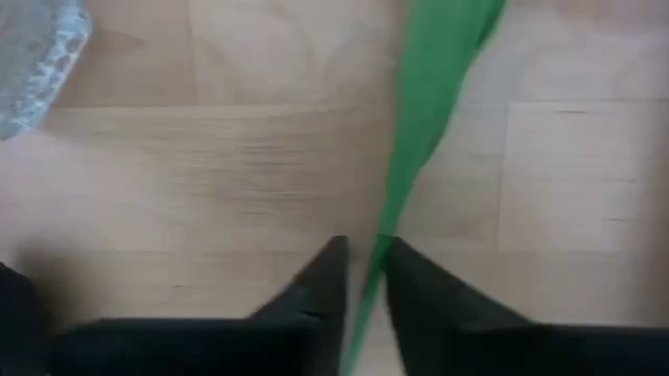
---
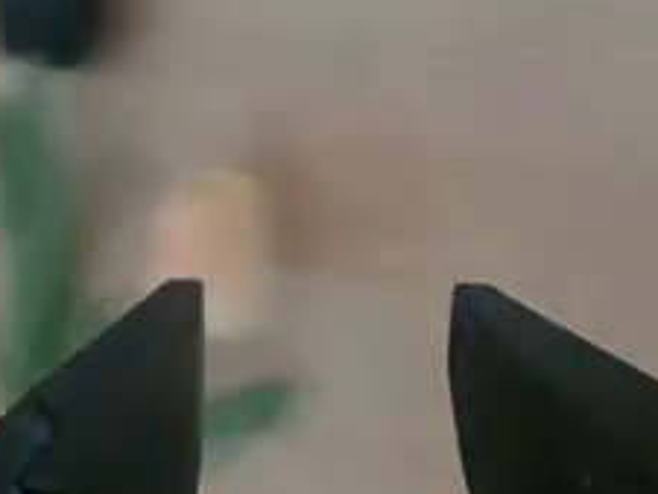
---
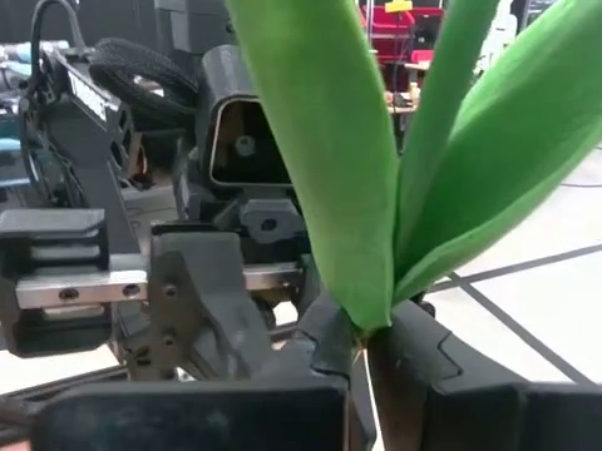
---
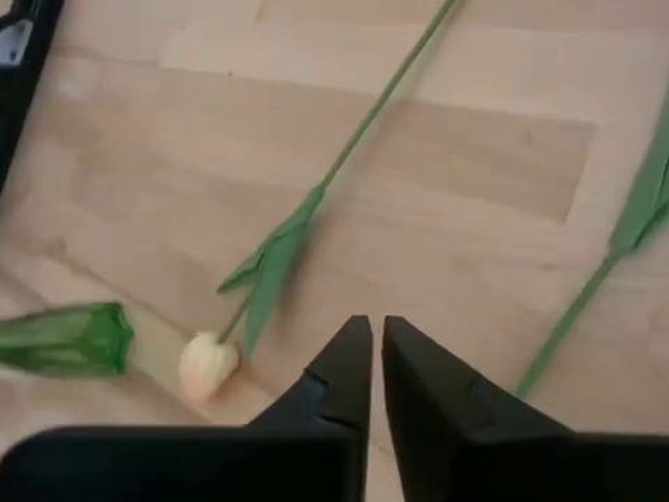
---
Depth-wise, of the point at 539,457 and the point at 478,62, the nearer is the point at 539,457.
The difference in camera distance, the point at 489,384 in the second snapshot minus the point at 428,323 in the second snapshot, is -6.7 inches.
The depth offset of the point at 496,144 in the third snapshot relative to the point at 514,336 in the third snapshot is -69.7 inches.
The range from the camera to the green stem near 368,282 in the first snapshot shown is 4.3 inches.
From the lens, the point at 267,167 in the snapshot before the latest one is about 7.2 inches away.
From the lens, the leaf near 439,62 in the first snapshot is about 3.8 inches away.
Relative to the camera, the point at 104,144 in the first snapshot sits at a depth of 4.1 inches.
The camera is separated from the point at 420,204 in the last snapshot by 9.9 inches.
